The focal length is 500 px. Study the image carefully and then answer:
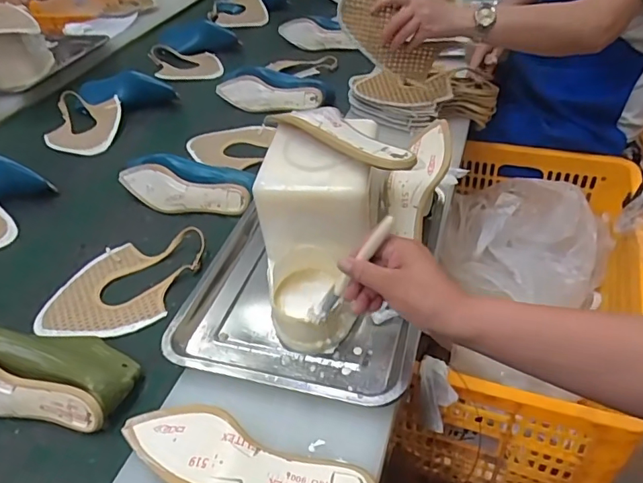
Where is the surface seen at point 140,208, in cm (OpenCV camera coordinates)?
(-34.1, -6.2, 93.6)

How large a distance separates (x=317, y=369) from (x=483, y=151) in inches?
28.66

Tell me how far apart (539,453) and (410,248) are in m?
0.443

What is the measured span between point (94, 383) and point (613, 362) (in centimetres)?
53.2

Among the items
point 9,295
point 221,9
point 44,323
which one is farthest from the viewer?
point 221,9

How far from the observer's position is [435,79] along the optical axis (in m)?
0.933

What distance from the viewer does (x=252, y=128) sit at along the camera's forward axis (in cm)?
110.7

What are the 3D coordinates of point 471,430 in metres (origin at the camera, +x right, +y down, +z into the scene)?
(0.222, 0.280, 0.736)

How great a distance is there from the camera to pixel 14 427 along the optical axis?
1.983 ft

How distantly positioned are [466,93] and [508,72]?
0.239 m

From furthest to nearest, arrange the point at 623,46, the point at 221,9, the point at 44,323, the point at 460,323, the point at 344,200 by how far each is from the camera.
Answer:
the point at 221,9 > the point at 623,46 > the point at 44,323 > the point at 344,200 > the point at 460,323

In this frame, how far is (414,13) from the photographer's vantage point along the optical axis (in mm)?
742

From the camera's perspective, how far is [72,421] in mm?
579

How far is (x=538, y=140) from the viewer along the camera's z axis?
1086mm

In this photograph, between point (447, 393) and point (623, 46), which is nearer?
point (447, 393)

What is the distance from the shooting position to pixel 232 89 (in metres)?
1.221

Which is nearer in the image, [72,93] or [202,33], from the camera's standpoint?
[72,93]

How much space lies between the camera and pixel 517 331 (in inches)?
17.03

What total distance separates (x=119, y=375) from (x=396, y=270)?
0.366 meters

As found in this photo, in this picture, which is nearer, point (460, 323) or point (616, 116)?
point (460, 323)

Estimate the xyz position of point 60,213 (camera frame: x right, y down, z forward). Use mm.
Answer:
(-493, -53, 936)

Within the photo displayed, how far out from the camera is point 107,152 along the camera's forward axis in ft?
3.764

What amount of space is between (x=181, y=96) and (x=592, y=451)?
45.28 inches
